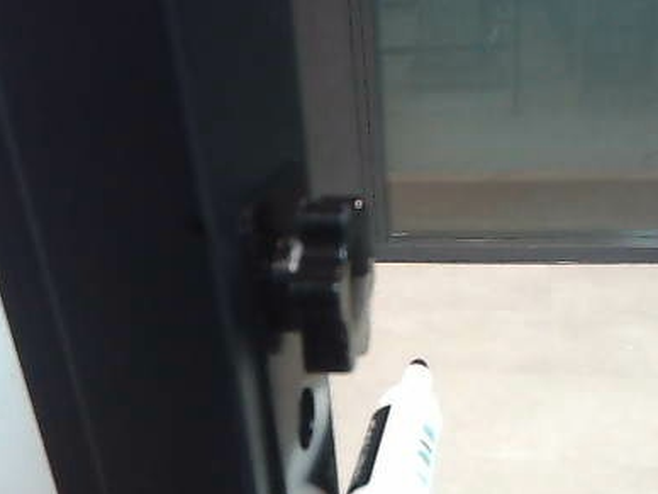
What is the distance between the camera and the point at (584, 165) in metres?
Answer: around 2.02 meters
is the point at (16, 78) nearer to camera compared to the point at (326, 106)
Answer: yes
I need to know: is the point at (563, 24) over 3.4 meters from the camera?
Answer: no
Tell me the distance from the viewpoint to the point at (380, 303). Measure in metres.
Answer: around 2.03 meters
